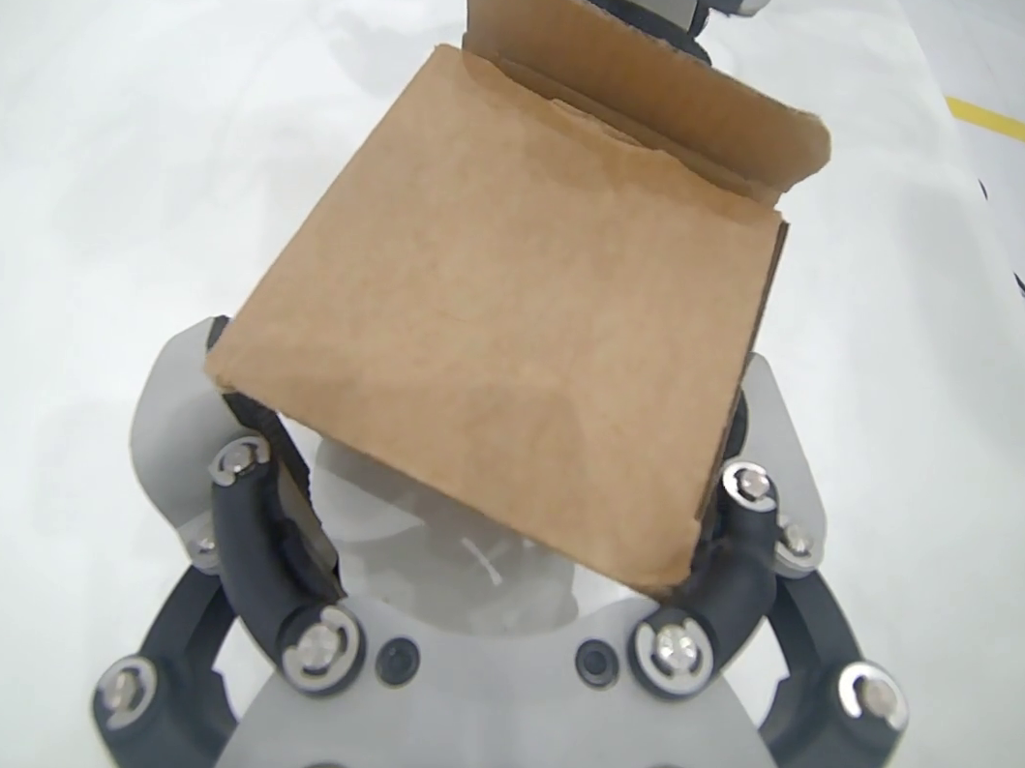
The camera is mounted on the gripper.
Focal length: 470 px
1. Estimate the carton's real width, not how big it looks in the image. Measure in cm.
approx. 8.3 centimetres
2. Depth estimate for the carton, please. Measure in cm.
approx. 8.1 centimetres
